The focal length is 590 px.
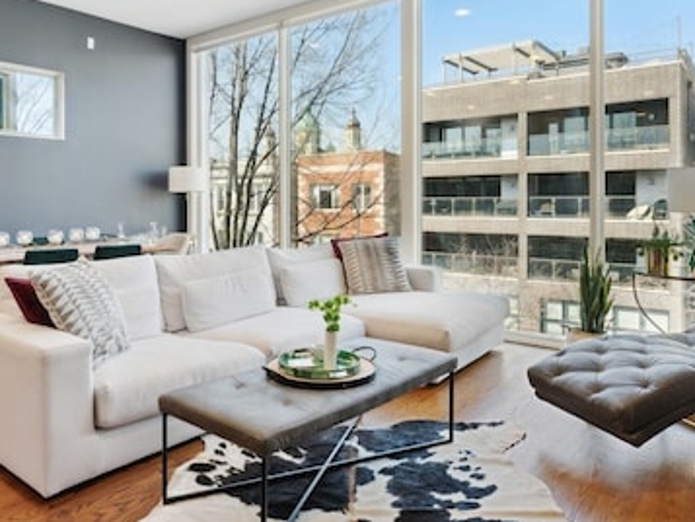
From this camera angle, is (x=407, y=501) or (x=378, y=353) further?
(x=378, y=353)

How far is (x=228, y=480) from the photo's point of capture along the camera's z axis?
7.69 feet

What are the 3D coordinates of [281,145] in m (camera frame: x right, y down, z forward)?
(-0.69, -1.20, 5.92)

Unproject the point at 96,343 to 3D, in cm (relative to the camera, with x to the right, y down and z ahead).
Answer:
(-107, 35, 247)

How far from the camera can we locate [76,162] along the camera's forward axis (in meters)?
5.55

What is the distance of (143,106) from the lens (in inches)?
242

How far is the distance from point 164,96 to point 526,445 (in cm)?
530

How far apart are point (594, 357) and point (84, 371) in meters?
2.12

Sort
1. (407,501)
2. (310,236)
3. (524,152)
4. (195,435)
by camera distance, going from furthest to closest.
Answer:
1. (310,236)
2. (524,152)
3. (195,435)
4. (407,501)

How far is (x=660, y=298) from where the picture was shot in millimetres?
4214

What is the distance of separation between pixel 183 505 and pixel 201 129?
514cm

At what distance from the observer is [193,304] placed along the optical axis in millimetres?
3217

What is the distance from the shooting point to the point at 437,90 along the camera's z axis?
4.86 metres

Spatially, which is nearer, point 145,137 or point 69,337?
point 69,337

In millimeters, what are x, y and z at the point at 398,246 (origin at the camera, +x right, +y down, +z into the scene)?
(363, -125, 4496)

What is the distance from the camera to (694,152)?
390cm

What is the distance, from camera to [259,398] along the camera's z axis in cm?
207

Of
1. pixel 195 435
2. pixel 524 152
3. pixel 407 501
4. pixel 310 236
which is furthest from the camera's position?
pixel 310 236

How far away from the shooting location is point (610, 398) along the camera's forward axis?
7.67 ft

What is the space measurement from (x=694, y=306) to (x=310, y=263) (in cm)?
255

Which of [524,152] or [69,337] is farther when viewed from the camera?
[524,152]

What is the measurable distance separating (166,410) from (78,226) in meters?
4.18

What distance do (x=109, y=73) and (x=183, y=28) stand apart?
0.97 metres
